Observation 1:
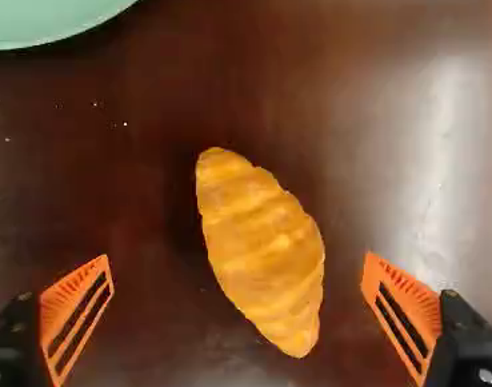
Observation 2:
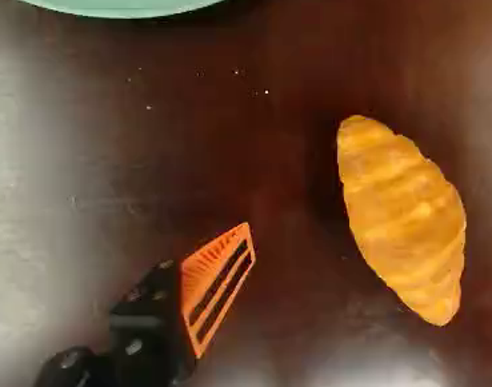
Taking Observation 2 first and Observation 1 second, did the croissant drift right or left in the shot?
left

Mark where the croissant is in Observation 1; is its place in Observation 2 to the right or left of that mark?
right

